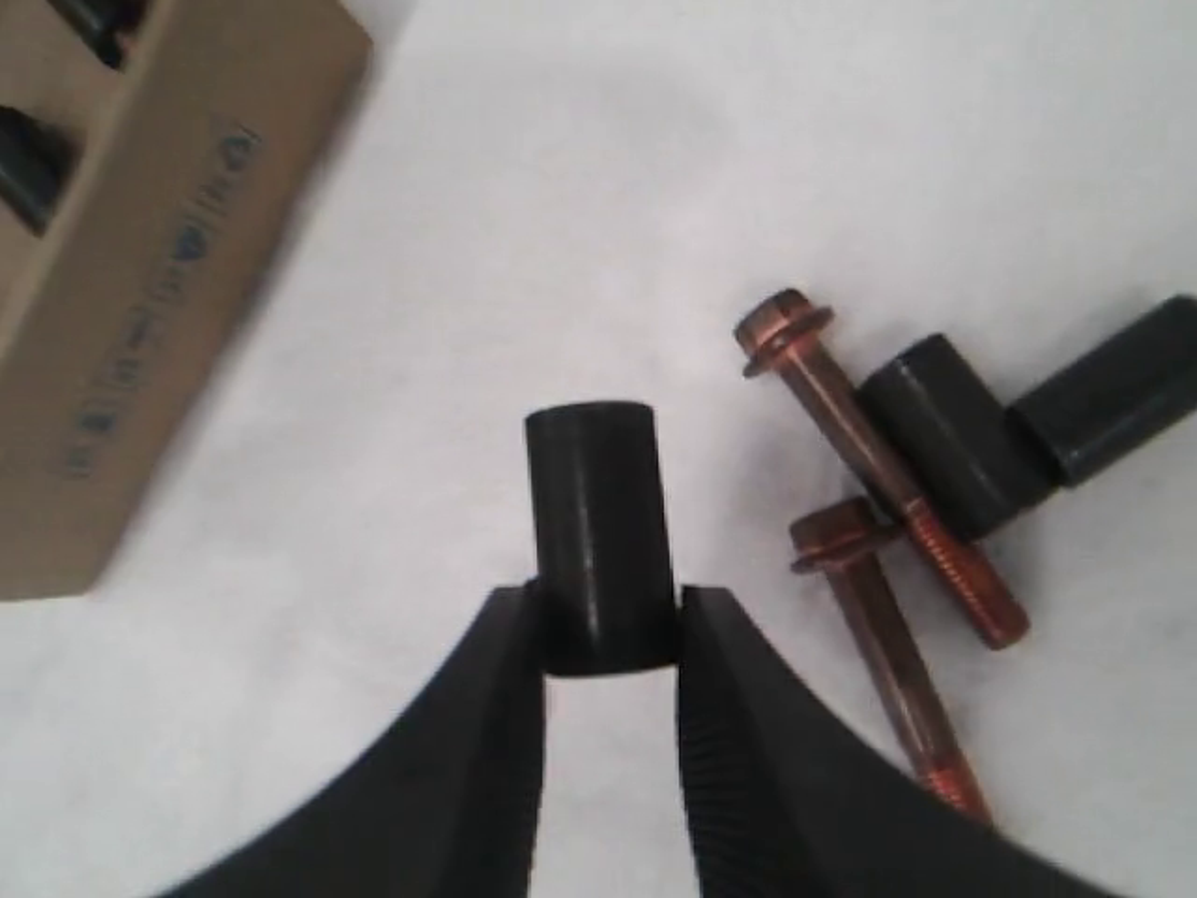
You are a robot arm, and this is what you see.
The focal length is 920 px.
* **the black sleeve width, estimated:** 0.017 m
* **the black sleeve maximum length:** 0.034 m
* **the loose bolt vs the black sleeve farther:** the loose bolt
